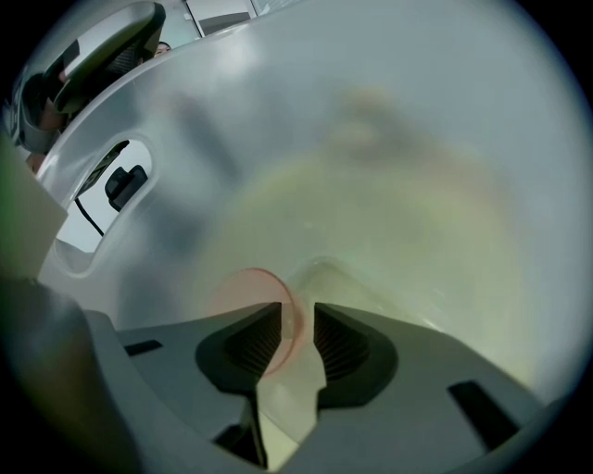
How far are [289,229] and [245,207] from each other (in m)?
0.120

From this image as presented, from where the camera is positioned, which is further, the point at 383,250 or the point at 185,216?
the point at 185,216

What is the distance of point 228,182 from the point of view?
0.308 m

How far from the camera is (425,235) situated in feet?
0.581

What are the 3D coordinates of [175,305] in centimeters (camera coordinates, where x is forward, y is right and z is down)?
(29.4, -33.7, 19.7)

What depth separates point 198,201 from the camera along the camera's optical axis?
30.2 cm

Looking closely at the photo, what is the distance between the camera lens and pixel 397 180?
0.216 m

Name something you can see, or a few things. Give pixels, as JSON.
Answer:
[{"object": "basket wall", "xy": [184, 121]}]

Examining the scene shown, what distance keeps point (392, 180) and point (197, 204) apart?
1.418ft

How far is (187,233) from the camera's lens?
30.9 cm

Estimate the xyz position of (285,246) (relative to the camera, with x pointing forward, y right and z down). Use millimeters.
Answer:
(248, -18, 21)

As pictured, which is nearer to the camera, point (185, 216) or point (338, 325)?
point (338, 325)

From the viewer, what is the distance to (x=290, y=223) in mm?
257

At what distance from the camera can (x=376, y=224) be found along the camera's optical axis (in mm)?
210

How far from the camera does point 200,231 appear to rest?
1.022 ft

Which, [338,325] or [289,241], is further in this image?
[289,241]

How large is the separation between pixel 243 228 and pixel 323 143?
10.14 inches

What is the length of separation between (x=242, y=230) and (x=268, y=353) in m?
0.244
